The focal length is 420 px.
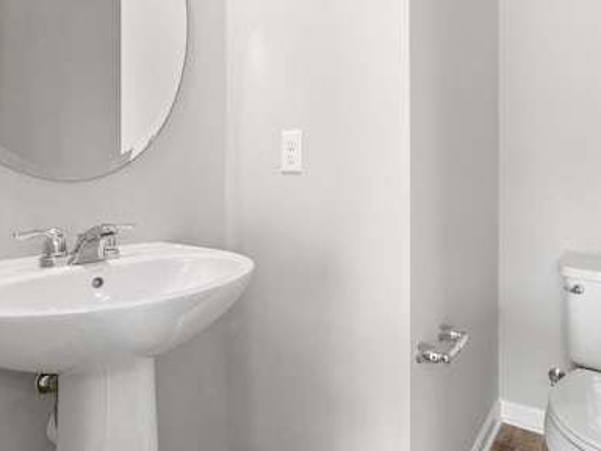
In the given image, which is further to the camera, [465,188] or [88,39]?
[465,188]

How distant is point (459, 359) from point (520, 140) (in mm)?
926

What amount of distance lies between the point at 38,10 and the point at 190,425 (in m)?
1.17

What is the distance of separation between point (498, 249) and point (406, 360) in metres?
0.94

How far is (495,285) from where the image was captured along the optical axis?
1687 mm

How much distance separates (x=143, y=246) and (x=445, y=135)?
869 mm

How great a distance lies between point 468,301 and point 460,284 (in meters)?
0.12

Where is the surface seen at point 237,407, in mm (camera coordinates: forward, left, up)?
(1428, 183, -566)

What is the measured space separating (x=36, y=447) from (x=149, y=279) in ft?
1.44

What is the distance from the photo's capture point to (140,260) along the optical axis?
102cm

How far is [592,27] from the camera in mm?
1397

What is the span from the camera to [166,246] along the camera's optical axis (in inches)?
45.4

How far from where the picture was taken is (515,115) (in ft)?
5.28

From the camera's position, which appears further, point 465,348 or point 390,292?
point 465,348

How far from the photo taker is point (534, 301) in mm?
1636

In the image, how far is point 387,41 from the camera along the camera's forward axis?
3.12ft

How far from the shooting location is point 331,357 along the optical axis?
45.8 inches

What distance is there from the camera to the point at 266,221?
4.24 feet

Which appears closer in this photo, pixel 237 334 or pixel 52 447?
pixel 52 447

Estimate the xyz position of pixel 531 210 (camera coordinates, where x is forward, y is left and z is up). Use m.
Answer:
(1.61, -0.96, 0.06)

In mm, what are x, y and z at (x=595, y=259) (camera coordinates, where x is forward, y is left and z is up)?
(1445, -1111, -129)
